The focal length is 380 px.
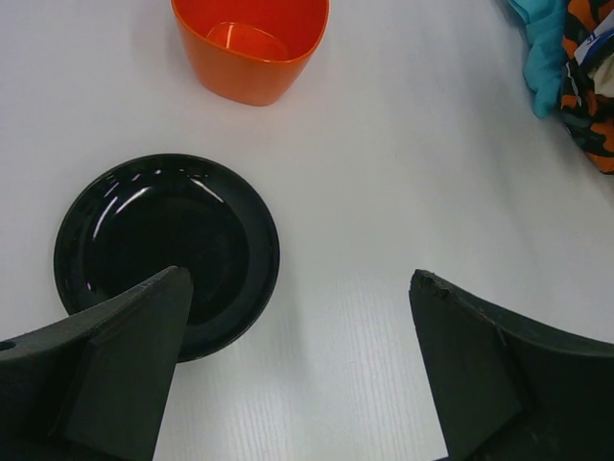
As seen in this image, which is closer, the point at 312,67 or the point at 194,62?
the point at 194,62

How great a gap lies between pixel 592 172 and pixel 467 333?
0.42 m

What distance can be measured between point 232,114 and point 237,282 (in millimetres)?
143

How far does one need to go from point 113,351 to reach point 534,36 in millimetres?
525

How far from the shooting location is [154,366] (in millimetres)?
113

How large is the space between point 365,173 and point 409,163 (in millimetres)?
47

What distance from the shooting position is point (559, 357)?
0.06 m

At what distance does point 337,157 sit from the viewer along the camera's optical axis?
1.078 feet

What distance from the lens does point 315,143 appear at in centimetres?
32.7

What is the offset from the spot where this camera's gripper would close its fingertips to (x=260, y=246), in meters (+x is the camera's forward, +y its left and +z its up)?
(0.123, 0.031, 0.008)

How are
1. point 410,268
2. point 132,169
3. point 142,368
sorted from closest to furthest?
point 142,368 → point 132,169 → point 410,268

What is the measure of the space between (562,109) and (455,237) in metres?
0.20

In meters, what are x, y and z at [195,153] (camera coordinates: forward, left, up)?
(0.296, 0.089, 0.063)

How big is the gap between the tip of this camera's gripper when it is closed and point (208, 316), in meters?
0.13

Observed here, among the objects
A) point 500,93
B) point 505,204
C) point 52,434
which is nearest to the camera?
point 52,434

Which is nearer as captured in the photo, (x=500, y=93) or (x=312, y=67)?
(x=312, y=67)

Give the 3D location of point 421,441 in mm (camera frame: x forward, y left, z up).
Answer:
(281, -86, -157)

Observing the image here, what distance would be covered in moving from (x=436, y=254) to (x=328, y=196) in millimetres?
107

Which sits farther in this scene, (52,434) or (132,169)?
(132,169)

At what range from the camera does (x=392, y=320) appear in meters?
0.30

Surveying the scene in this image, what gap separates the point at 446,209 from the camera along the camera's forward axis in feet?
1.13

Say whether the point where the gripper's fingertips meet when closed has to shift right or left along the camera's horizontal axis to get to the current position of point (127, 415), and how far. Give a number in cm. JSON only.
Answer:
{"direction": "left", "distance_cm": 4.3}

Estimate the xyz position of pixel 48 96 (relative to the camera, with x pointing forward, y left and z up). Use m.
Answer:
(0.280, 0.195, 0.102)

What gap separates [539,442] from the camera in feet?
0.23

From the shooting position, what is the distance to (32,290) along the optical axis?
244mm

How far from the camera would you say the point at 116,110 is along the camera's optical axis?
0.951 ft

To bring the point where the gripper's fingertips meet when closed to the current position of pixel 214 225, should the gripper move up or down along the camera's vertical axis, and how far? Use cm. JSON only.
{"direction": "up", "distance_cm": 2.4}
